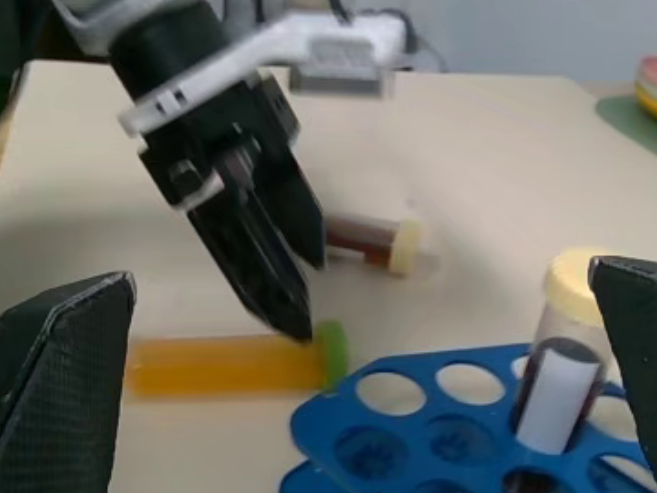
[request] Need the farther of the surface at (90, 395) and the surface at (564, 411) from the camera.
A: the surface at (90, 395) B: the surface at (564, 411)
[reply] B
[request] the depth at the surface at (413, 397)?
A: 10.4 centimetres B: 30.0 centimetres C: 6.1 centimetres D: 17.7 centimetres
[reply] B
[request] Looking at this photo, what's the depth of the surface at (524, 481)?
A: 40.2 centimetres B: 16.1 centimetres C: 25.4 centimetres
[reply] C
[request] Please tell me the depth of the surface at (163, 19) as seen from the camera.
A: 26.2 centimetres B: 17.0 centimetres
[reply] A
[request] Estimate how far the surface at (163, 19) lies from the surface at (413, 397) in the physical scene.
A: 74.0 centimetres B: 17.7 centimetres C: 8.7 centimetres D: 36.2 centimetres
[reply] B
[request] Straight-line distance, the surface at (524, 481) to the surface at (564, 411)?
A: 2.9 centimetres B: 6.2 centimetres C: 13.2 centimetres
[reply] A
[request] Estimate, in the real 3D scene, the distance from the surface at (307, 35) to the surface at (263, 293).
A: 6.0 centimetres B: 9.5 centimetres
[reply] B
